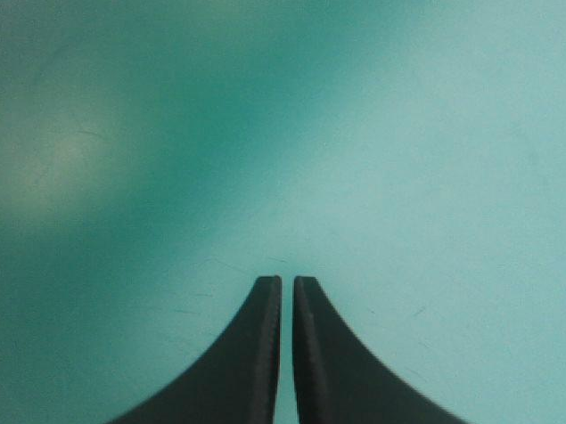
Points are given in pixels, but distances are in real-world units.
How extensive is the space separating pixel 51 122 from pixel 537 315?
1.379ft

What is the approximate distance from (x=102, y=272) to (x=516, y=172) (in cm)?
34.3

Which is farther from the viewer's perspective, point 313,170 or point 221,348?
point 313,170

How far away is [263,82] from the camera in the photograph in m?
0.372

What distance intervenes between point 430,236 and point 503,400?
0.131m

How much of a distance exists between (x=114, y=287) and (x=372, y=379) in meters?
0.317

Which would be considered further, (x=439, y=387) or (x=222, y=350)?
(x=439, y=387)

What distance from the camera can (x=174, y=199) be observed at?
361mm

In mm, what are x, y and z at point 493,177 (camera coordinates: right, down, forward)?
(172, -28, 361)

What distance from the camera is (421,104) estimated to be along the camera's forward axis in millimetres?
369

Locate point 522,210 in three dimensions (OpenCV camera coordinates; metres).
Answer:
(0.193, -0.001, 0.358)

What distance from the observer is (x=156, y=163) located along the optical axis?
365mm

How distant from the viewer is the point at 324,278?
1.155 feet

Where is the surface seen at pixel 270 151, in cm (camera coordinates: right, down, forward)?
(-1.0, -5.0, 36.5)

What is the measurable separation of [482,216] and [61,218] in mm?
340

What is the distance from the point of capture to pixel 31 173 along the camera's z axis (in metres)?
0.364

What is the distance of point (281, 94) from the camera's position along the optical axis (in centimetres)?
37.1

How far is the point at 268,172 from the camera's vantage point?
14.29 inches

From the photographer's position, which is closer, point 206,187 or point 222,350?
point 222,350

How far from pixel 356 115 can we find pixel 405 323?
173 millimetres

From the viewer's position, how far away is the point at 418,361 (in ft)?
1.127
